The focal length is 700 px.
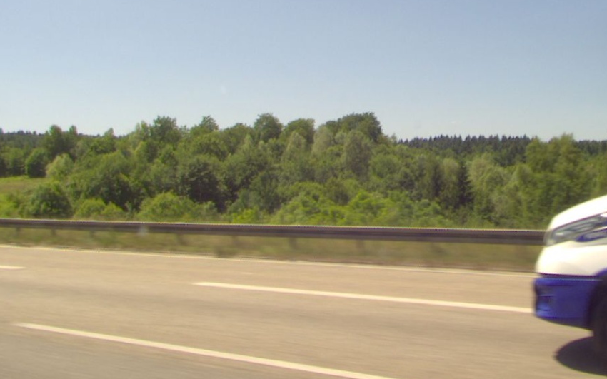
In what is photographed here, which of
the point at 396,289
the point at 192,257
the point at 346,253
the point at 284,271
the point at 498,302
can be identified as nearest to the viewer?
the point at 498,302

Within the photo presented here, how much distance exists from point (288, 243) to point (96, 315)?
9.23m

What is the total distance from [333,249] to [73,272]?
5.84 metres

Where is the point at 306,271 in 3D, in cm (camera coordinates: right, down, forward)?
(8, 159, 1421)

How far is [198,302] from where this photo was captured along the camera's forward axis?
10062 millimetres

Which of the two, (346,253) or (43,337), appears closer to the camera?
(43,337)

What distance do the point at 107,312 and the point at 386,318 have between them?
11.9 ft

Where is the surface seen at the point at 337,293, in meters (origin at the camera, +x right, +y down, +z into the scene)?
(0.54, 1.54, 10.73)

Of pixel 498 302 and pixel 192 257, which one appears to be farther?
pixel 192 257

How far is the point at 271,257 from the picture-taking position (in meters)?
17.5

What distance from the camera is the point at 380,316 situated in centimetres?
866

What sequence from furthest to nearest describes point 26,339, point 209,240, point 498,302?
point 209,240, point 498,302, point 26,339

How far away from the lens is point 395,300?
396 inches

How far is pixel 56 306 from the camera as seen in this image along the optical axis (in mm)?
9863

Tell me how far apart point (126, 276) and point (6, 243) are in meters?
12.5

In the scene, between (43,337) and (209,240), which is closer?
(43,337)

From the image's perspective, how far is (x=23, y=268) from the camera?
15393 millimetres

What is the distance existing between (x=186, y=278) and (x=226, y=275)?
885 millimetres

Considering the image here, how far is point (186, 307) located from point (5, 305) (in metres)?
2.61

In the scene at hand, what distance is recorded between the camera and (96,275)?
540 inches

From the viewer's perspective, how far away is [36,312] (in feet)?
30.5

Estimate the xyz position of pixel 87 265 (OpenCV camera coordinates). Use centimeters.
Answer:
(-473, 160, 1593)

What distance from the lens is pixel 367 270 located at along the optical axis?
46.6 feet
